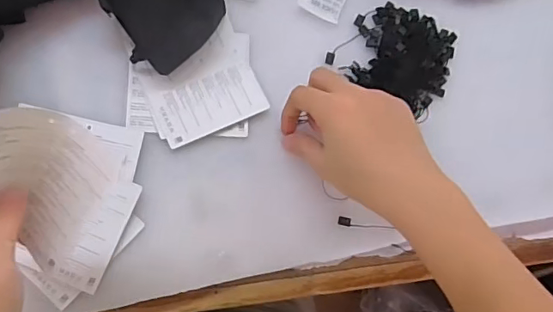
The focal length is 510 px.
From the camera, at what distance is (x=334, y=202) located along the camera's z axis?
1.424ft

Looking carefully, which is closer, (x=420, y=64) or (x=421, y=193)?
(x=421, y=193)

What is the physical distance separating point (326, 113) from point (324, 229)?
10.9 centimetres

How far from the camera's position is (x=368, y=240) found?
17.28 inches

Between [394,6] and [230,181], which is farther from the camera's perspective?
[394,6]

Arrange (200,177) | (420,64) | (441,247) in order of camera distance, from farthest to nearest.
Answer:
(420,64) → (200,177) → (441,247)

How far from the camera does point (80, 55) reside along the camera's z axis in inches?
15.94

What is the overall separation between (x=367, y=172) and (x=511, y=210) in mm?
190

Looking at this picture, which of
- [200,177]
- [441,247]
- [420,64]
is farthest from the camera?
[420,64]

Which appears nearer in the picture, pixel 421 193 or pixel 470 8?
pixel 421 193

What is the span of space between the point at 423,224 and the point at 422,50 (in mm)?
182

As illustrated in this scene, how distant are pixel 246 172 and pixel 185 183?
0.052 metres

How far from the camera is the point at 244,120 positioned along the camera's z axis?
42.6cm

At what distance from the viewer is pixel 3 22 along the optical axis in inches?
14.95

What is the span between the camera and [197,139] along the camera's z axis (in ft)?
1.367

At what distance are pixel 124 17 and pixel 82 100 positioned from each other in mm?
72

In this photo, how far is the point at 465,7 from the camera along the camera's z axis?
0.497 m

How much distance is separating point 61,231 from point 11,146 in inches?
2.39

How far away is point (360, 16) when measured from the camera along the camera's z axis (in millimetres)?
467

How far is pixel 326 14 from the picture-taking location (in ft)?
1.506

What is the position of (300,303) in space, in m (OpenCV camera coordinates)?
(0.024, 0.155, 0.539)

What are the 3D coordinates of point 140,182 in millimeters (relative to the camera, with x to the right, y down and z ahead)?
(-108, 21, 397)

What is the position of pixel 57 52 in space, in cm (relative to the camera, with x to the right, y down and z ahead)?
(-17.5, -8.2, 39.9)
